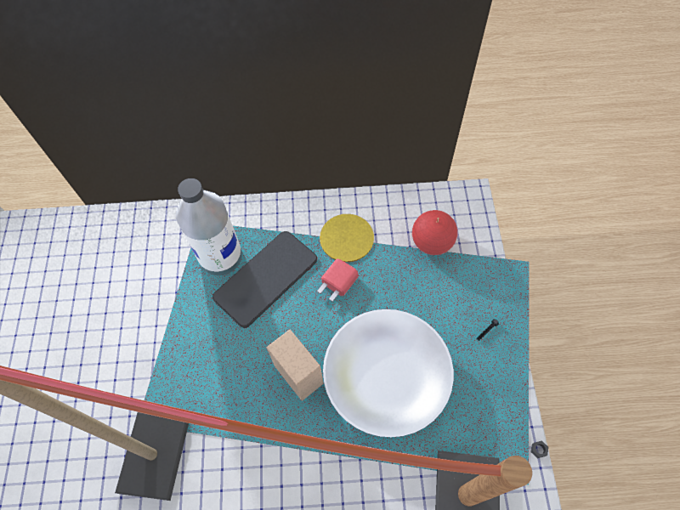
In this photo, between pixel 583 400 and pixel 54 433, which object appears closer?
pixel 54 433

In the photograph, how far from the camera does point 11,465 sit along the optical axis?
769 millimetres

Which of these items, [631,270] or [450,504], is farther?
[631,270]

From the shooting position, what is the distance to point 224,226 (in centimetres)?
79.7

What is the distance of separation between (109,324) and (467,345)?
53.4 centimetres

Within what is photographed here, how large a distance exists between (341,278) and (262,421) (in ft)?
0.763

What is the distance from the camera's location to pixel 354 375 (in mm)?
809

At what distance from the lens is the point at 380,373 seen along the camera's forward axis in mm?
810

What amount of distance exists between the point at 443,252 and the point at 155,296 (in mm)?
446

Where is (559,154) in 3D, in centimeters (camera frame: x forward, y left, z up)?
(180.5, -69.3, 31.8)

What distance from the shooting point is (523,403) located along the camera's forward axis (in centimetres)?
79.0

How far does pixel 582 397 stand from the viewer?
57.31 inches

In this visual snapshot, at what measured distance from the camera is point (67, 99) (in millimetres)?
1040

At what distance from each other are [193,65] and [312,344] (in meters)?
0.528

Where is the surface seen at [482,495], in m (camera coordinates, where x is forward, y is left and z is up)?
(0.612, -0.152, -0.258)

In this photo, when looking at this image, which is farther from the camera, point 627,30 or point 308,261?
point 627,30

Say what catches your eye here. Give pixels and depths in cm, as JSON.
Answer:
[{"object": "bottle", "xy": [207, 229], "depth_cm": 77.1}, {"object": "nut", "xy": [542, 445], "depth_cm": 75.9}]

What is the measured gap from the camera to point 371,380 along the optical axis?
805mm
